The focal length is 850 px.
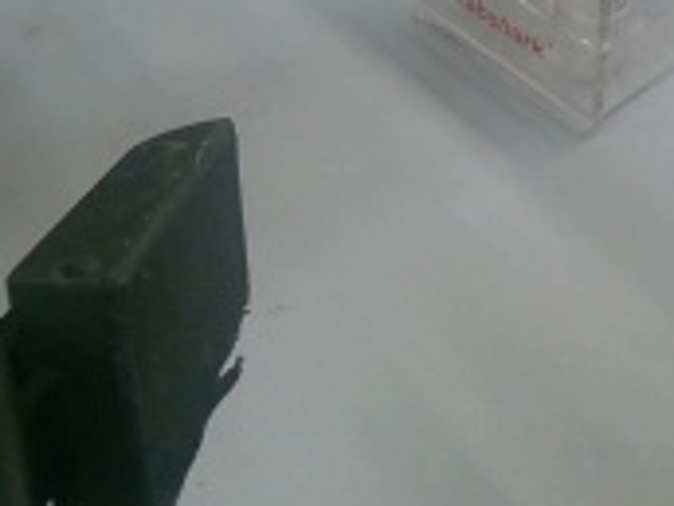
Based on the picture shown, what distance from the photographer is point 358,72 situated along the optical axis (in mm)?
256

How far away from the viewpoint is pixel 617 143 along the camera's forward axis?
0.223 metres

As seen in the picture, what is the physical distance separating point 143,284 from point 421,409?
119 millimetres

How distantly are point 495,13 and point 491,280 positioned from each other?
7.9cm

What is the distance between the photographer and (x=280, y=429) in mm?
190

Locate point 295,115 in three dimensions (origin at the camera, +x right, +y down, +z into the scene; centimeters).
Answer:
(-1.1, -4.0, 24.8)

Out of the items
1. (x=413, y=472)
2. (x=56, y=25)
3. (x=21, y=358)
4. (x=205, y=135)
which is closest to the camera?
(x=21, y=358)

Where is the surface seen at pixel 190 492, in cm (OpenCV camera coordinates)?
(-2.9, 4.9, 18.6)

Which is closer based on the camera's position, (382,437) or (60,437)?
(60,437)

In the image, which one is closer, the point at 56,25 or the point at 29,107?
the point at 29,107

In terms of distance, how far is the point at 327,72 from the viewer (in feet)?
0.847

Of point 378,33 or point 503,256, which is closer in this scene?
point 503,256

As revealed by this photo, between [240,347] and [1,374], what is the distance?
0.437ft

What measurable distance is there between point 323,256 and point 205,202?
123 millimetres

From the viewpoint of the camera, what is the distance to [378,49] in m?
0.262

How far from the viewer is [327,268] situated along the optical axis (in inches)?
8.42

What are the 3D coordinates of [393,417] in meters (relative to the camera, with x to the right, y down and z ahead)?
(0.013, 0.035, 0.187)

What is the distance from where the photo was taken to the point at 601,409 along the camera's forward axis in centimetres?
18.0

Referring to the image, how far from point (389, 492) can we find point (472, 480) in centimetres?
1.7

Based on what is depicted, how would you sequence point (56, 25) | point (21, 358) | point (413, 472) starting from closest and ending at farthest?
1. point (21, 358)
2. point (413, 472)
3. point (56, 25)

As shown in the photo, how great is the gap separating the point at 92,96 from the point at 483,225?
0.130 m

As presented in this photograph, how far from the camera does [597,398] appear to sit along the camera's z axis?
181 millimetres

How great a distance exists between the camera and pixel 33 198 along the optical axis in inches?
9.64
